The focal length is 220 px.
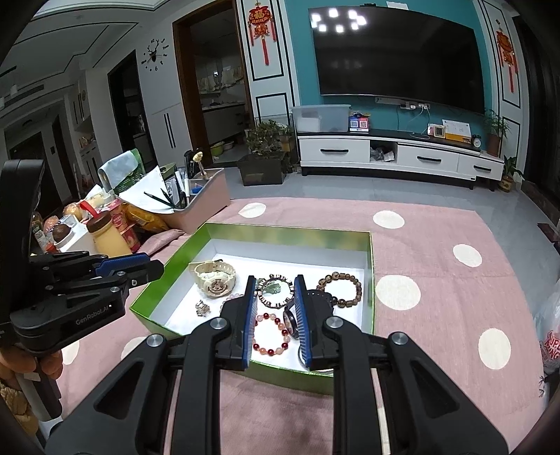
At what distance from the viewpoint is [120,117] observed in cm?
263.5

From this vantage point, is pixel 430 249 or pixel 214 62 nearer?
pixel 430 249

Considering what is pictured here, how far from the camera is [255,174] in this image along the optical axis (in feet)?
5.979

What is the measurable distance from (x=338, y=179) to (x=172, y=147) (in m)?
2.218

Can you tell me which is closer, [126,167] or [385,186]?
[126,167]

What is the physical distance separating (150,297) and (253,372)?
0.563 ft

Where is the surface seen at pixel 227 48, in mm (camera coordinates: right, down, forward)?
(-971, -3340, 2888)

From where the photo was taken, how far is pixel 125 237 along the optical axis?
419 mm

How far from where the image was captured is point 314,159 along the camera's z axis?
1772 millimetres

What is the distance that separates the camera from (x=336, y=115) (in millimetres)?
1515

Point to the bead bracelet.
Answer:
(271, 334)

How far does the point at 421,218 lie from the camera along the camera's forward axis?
0.413 m

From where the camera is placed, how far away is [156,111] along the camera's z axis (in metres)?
2.273

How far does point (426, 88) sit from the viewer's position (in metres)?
1.271

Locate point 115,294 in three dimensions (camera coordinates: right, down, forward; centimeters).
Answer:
(-10.2, 4.2, 10.0)

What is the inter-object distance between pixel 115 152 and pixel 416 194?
165.28 inches

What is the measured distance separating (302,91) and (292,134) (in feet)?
1.479

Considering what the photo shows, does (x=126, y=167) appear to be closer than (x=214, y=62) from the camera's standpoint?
Yes
